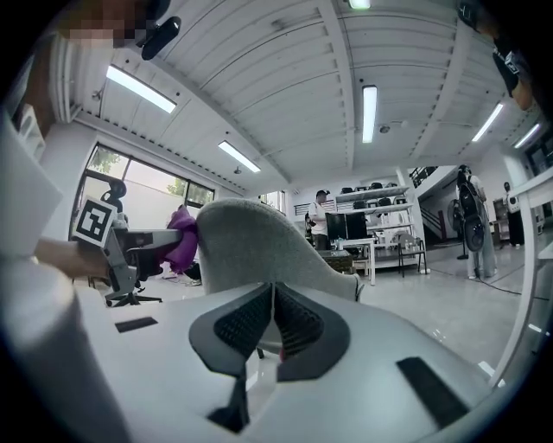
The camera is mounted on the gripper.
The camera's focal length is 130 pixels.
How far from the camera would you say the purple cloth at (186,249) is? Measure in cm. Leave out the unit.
22

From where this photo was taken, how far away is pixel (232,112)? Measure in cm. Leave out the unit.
182

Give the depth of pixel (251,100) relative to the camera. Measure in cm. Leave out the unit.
165

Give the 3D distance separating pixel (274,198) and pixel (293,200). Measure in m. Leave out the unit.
0.96

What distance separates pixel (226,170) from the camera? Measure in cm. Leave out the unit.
361

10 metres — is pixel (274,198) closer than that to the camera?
yes

